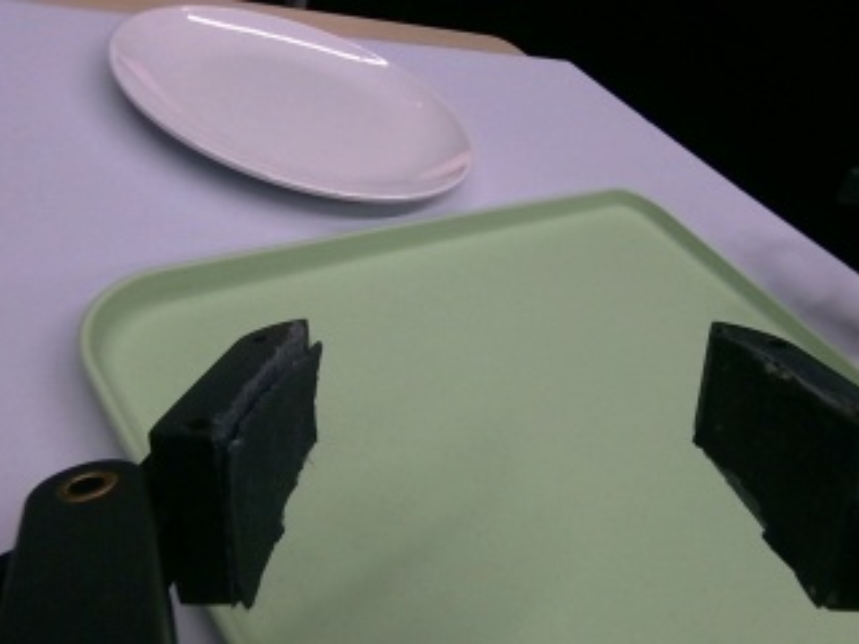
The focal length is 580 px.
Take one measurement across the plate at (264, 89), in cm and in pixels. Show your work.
Real size ≈ 19.8 cm
Opposite edges: (112, 45), (468, 164)
Size in the image = √((468 − 112)² + (164 − 45)²) = 375 px
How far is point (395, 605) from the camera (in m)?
0.169
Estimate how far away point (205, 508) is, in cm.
6.7
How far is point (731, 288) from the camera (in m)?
0.402
